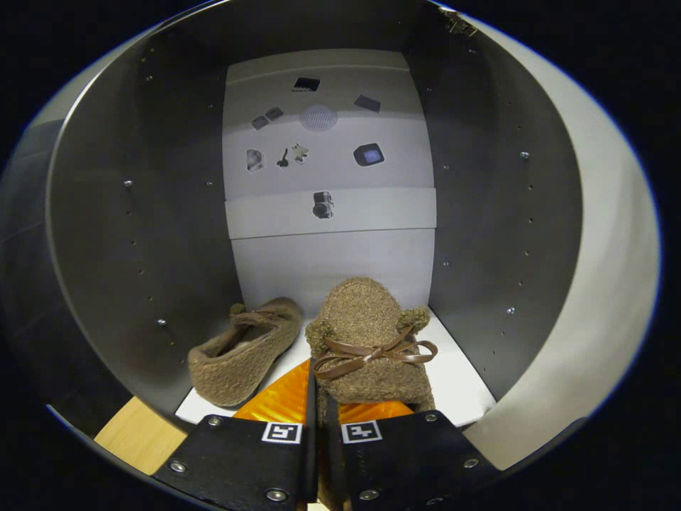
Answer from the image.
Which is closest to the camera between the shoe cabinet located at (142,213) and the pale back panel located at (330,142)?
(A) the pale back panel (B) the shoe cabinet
(B) the shoe cabinet
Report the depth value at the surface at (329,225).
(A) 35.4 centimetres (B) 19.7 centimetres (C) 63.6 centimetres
(A) 35.4 centimetres
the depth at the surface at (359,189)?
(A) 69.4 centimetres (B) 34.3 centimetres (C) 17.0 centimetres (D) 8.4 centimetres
(B) 34.3 centimetres
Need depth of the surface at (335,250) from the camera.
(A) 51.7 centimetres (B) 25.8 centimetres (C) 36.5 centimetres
(C) 36.5 centimetres
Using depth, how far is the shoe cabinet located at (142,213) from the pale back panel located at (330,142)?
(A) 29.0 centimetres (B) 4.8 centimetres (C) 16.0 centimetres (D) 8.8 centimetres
(A) 29.0 centimetres
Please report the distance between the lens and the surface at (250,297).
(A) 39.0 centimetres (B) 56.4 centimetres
(A) 39.0 centimetres
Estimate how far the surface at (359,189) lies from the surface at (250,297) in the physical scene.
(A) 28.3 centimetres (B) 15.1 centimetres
(A) 28.3 centimetres
